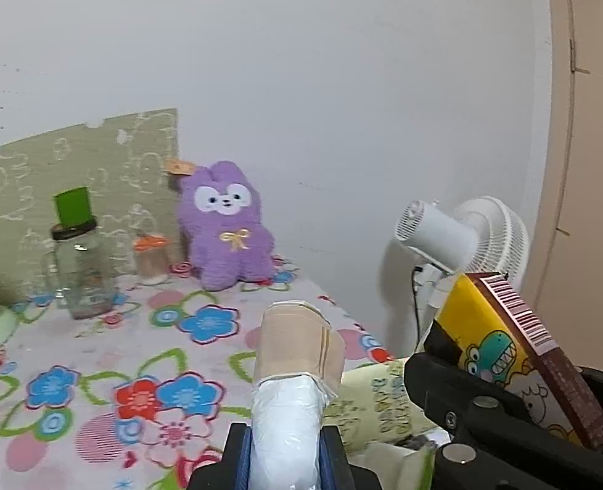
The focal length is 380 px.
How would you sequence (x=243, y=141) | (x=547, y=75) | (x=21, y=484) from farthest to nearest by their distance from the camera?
(x=547, y=75) > (x=243, y=141) > (x=21, y=484)

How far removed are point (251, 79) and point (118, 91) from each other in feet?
0.754

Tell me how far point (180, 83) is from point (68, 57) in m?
0.200

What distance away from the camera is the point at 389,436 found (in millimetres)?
261

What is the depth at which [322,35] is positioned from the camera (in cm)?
66.1

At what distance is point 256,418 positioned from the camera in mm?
108

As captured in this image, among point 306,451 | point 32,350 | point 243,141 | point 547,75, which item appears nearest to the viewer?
point 306,451

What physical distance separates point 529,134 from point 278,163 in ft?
2.687

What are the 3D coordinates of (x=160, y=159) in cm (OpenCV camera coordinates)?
(-23.5, -15.6, 61.2)

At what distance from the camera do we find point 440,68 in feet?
2.600

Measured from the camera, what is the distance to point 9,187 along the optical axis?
1.631ft

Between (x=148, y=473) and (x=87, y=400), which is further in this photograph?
(x=87, y=400)

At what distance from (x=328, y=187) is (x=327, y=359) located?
2.190 ft

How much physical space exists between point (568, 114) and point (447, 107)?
43.4cm

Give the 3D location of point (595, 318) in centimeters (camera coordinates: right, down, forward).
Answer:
(86.4, 15.0, 85.5)

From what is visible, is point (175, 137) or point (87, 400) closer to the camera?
point (87, 400)

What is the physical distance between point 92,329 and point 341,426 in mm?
388

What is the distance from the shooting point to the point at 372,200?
827 mm

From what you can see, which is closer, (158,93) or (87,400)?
(87,400)

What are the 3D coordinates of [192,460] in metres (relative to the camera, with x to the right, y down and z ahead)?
(-0.092, 0.177, 0.271)

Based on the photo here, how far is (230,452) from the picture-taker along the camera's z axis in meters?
0.089

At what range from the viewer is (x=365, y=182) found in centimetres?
80.5

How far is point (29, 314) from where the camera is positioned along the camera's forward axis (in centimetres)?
50.4
